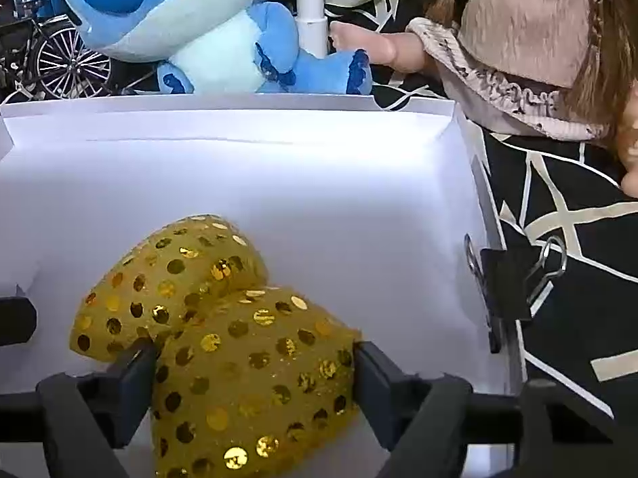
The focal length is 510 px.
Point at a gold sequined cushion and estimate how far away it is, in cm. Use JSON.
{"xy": [193, 260], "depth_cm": 17.8}
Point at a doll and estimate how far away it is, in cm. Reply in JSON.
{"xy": [548, 28], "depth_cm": 24.9}
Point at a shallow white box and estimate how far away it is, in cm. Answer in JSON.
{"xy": [355, 199], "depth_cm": 24.8}
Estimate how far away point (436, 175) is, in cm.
25.3
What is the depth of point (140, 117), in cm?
29.7
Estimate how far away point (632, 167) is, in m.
0.241
